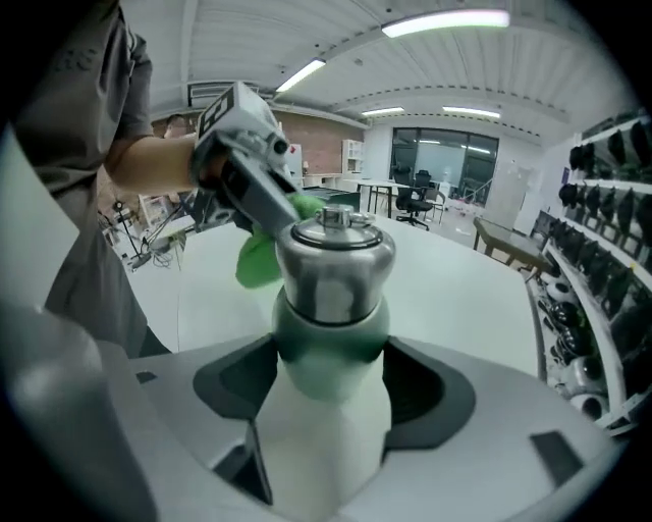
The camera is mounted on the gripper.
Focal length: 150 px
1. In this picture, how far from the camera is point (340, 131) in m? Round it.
4.1
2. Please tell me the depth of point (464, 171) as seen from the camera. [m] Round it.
3.4
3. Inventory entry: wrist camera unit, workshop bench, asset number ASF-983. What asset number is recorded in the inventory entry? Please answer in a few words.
ASF-983
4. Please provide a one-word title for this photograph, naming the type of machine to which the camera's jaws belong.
Gripper
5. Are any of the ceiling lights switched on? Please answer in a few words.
Yes, they are on.
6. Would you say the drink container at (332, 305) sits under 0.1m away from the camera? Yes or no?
Yes
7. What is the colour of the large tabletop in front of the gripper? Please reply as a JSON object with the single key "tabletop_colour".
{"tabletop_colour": "white"}
